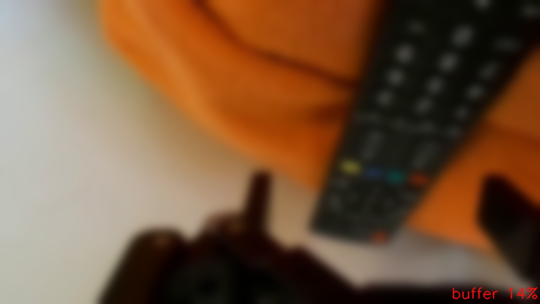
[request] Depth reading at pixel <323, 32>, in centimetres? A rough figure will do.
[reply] 14 centimetres
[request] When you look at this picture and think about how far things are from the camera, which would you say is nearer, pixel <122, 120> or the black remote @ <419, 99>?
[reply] The black remote @ <419, 99>
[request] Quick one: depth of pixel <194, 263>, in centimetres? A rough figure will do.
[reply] 11 centimetres
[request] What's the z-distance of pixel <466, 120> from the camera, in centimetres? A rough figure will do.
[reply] 15 centimetres
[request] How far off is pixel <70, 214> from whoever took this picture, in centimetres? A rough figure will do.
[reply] 24 centimetres
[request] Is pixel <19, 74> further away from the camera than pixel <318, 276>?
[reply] Yes
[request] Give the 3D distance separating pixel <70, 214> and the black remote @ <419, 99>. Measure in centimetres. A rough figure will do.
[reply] 20 centimetres
